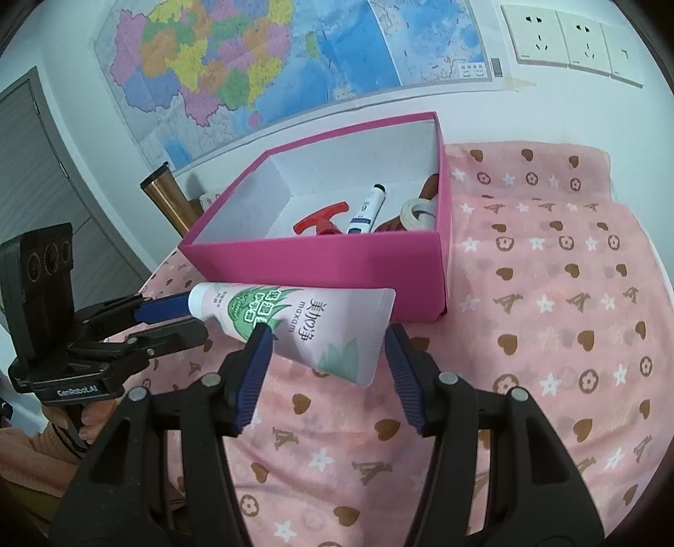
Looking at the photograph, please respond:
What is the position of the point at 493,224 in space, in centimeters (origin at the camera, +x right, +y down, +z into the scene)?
(19.5, -4.9, 26.1)

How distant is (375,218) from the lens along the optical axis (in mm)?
337

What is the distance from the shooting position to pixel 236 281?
28.7cm

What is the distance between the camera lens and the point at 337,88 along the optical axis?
32.7 cm

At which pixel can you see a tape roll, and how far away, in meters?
[416, 212], 0.291 meters

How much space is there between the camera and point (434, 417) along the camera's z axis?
0.06 meters

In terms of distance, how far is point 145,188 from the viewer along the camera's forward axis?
458 mm

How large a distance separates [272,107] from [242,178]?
0.477 feet

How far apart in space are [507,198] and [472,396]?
0.32 meters

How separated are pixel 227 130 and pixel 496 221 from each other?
50.8 cm

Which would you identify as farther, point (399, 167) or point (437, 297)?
point (399, 167)

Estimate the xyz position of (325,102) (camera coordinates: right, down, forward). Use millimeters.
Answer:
(-4, -258, 352)

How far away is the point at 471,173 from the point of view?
1.025ft

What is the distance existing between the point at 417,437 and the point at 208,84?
612mm

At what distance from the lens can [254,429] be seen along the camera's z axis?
18.9 centimetres

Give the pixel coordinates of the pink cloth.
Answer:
[547,336]

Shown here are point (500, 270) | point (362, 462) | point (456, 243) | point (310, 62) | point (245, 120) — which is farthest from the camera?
point (245, 120)

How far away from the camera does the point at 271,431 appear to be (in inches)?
7.24

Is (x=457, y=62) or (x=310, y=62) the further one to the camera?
(x=310, y=62)
